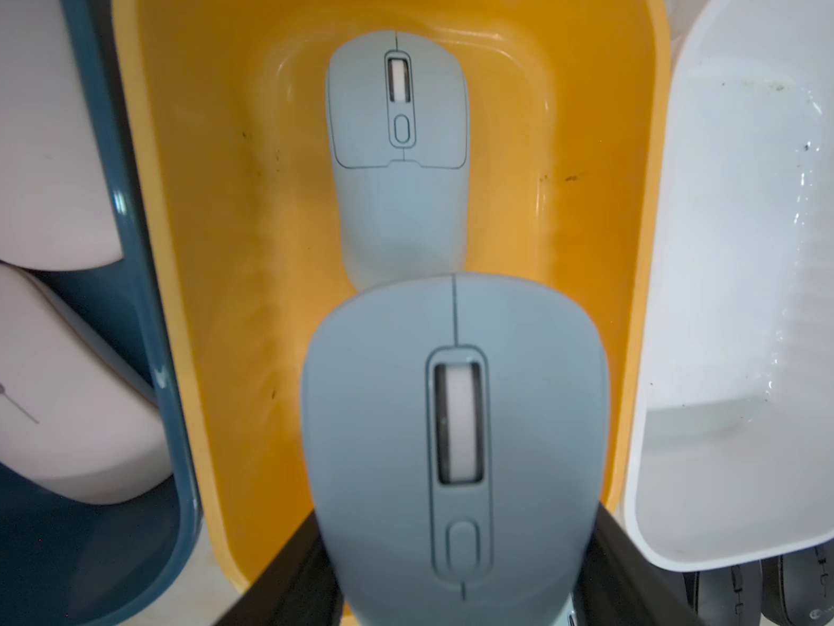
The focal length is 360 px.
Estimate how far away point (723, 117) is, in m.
0.192
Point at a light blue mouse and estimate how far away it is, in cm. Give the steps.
Location: (397, 98)
Edges: (332, 165), (468, 149)
Size in pixels = sqrt((468 - 332)^2 + (165 - 149)^2) = 137 px
Actual size ≈ 5.4 cm
Depth = focal length * actual size / size in pixels = 360 * 5.4 / 137 = 14.2 cm
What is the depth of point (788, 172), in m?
0.208
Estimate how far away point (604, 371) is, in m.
0.063
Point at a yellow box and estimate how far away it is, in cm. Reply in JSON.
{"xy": [562, 55], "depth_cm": 15.4}
